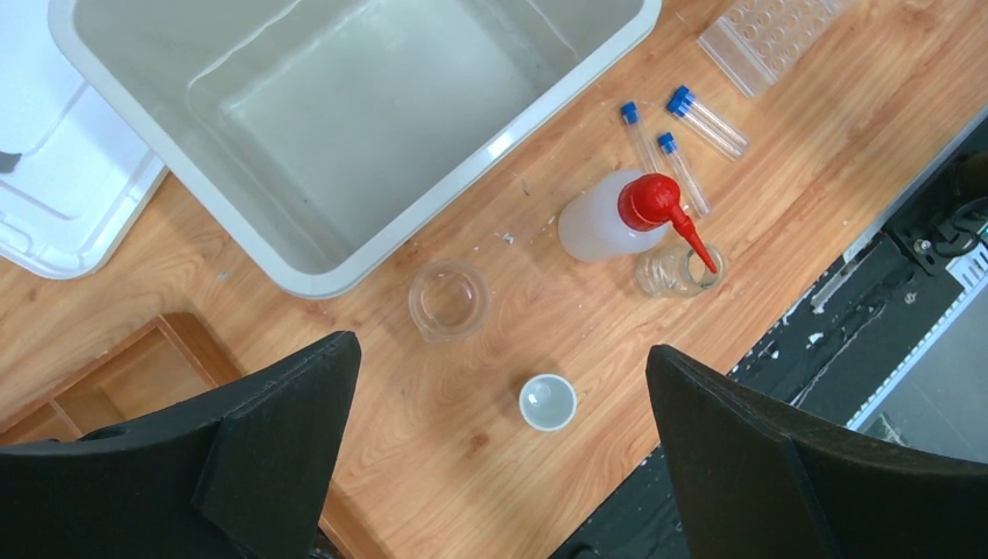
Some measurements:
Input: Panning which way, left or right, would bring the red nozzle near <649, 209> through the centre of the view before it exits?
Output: right
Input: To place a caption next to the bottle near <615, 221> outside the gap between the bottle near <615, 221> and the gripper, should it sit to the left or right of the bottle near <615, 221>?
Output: right
